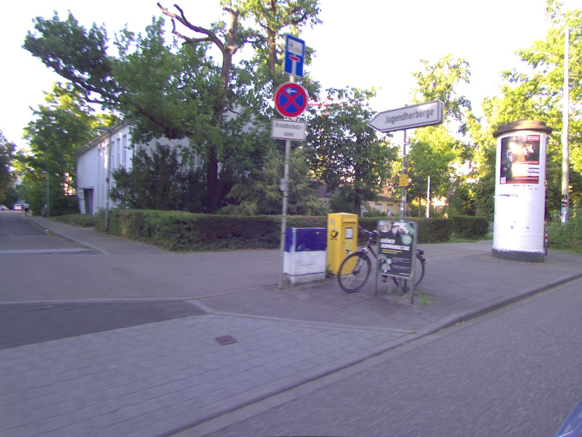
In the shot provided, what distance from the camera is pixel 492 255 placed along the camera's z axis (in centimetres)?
1151

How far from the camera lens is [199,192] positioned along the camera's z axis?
60.2 feet

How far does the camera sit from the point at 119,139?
87.8 ft

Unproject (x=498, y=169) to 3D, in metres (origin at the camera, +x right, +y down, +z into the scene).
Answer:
(6.78, -1.55, 11.48)

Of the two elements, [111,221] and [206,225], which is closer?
[206,225]

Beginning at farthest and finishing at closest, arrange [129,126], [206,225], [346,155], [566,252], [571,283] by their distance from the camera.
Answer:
[346,155] → [129,126] → [566,252] → [206,225] → [571,283]

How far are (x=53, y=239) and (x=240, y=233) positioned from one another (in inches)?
362

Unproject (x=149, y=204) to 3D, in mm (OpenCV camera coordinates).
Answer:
(-6785, -635, 17683)

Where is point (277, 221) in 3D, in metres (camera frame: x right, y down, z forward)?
(-0.44, 0.11, 11.93)

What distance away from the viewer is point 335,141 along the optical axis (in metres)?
24.6

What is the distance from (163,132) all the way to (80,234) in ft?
19.5

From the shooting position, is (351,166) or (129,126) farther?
(351,166)

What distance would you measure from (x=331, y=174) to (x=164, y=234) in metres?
17.2

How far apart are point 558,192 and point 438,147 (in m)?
23.2

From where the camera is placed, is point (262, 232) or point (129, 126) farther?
point (129, 126)

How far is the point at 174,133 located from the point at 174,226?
7.30m

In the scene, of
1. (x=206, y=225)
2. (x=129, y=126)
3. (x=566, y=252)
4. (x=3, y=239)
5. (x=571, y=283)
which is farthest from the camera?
(x=129, y=126)

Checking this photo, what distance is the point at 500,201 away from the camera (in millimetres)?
11323

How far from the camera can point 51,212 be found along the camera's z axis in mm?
38461

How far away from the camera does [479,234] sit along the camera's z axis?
18958 millimetres

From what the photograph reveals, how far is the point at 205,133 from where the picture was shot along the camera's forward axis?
15.9 m

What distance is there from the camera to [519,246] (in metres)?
10.8

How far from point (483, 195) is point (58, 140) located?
43780 mm
